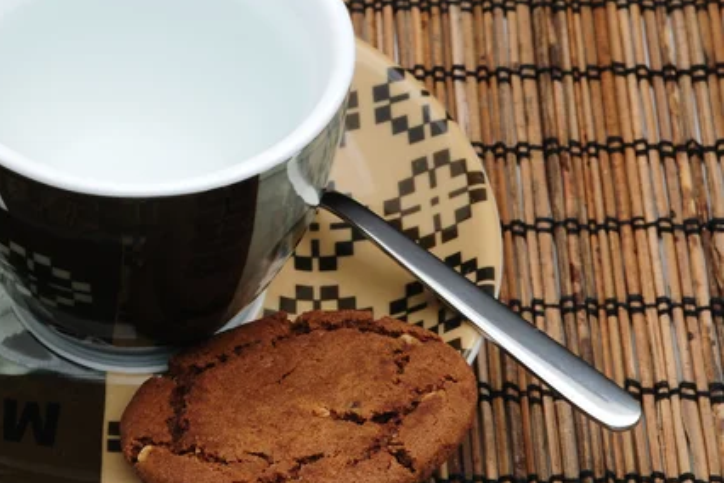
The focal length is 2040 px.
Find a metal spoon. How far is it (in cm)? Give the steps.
Location: (497, 320)
Edge pixels: (323, 194), (636, 422)
Size in pixels = √((636 − 323)² + (422 − 194)²) = 387 px
Physical size ≈ 7.5 cm
Depth = focal length × physical size / size in pixels = 2040 × 7.5 / 387 = 39.5 cm
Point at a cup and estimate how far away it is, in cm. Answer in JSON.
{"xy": [131, 113], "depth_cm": 42.8}
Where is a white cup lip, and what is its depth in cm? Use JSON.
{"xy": [152, 189], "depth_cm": 35.4}
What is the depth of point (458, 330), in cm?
40.2
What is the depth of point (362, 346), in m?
0.394
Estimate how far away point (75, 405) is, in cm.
39.7
